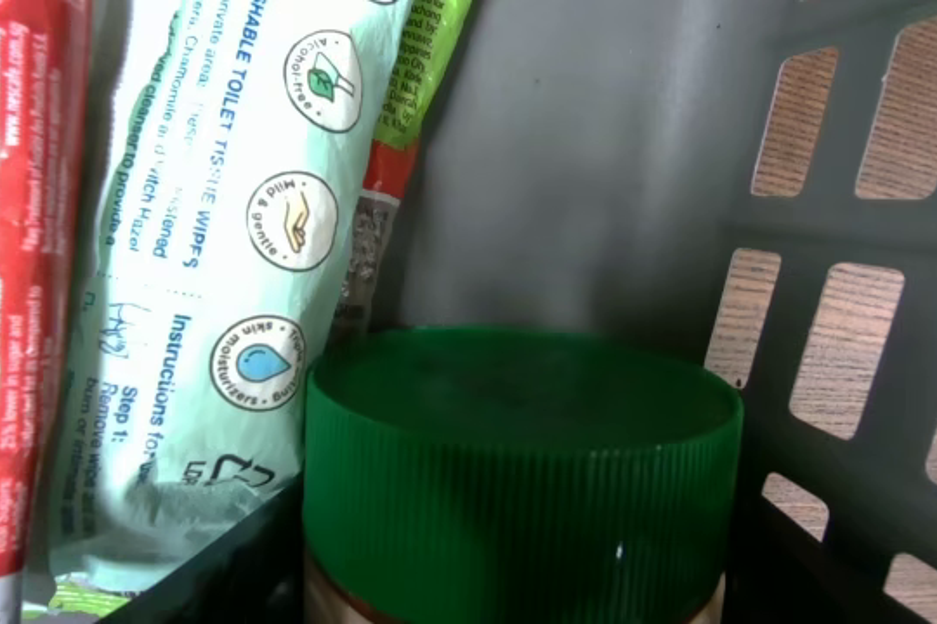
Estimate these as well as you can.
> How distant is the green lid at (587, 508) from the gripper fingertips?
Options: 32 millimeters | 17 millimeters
32 millimeters
